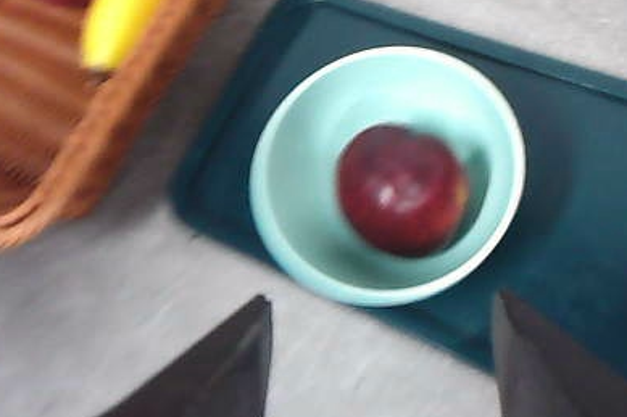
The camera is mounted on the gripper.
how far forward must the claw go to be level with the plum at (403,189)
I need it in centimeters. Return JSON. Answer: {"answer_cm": 18.1}
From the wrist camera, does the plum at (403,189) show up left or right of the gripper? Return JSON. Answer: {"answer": "right"}
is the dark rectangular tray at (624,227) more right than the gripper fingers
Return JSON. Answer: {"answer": true}
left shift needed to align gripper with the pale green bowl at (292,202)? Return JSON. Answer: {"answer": true}
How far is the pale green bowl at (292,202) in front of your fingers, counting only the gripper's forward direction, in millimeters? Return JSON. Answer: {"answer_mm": 205}
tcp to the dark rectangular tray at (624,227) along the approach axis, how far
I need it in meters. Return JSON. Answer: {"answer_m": 0.201}
